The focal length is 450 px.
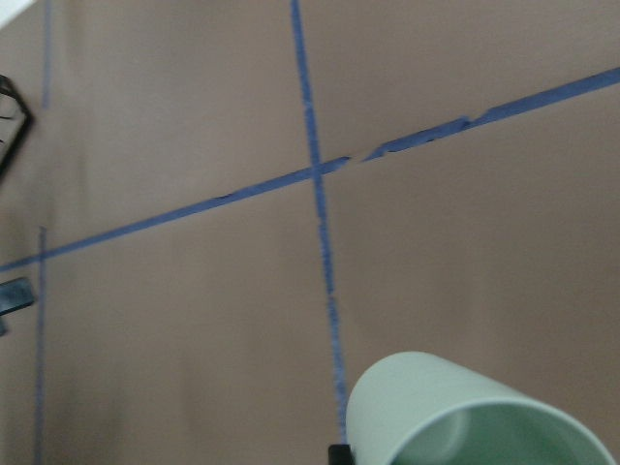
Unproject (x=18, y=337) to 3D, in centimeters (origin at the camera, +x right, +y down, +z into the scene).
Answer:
(-37.9, 13.8, 57.8)

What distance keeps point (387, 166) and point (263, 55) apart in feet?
0.573

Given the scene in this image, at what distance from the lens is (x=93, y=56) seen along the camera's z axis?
56.9 cm

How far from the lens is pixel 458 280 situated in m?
0.315

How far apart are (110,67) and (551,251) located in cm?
52.3

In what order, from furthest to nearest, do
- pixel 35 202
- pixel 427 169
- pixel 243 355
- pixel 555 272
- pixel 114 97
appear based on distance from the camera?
pixel 35 202 → pixel 114 97 → pixel 243 355 → pixel 427 169 → pixel 555 272

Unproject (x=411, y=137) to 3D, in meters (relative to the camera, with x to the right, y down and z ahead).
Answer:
(0.077, -0.072, 0.345)

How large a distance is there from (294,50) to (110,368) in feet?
1.247

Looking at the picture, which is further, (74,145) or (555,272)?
(74,145)

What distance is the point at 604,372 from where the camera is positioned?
0.876 feet

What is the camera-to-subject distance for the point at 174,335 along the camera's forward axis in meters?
0.444

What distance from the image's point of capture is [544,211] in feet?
0.961

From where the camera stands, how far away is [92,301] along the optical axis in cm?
51.3

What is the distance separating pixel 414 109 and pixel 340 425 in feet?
0.822

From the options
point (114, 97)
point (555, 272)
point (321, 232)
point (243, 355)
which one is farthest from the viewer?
point (114, 97)

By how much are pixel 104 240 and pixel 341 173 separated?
0.305m

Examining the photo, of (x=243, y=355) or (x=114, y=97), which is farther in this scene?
(x=114, y=97)

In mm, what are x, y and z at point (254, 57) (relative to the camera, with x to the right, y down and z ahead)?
(-55, -168, 434)

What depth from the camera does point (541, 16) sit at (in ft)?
1.008

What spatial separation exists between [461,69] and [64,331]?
1.677 ft

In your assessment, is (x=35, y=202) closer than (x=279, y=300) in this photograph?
No

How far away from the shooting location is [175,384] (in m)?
0.435

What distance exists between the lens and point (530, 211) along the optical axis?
0.297 metres
